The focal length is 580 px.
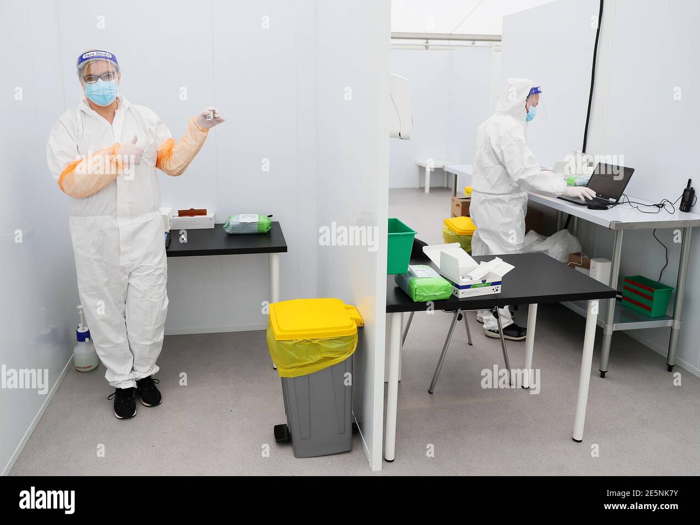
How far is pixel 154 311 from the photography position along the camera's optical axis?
8.84ft

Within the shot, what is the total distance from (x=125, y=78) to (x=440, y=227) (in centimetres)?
418

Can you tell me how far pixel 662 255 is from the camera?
3295 millimetres

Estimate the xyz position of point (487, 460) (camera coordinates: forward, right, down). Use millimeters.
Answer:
(2359, 562, 811)

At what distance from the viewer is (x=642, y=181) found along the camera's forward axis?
3436mm

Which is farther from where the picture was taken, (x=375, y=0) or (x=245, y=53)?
(x=245, y=53)

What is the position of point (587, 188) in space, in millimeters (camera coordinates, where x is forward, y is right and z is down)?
(3539, 1461, -457)

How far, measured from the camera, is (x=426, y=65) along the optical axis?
28.9 ft

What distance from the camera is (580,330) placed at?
374 centimetres

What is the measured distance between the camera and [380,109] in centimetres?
194

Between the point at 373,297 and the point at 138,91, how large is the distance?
193 cm

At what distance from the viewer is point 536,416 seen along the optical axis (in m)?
2.71

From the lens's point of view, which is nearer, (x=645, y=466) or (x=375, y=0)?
(x=375, y=0)

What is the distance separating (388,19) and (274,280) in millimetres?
1602

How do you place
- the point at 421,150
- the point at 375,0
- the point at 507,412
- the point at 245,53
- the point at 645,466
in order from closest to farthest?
the point at 375,0
the point at 645,466
the point at 507,412
the point at 245,53
the point at 421,150

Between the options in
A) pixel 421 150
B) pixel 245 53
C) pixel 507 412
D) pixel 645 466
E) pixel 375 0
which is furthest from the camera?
pixel 421 150

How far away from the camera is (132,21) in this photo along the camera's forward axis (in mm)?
3083

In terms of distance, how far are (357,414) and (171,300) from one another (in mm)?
1558

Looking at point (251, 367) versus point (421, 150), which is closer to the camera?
point (251, 367)

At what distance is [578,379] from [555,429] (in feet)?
1.86

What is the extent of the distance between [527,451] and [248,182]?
83.0 inches

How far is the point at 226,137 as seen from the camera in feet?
10.9

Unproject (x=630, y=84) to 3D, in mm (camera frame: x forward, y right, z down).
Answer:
(3483, 1693, -1074)
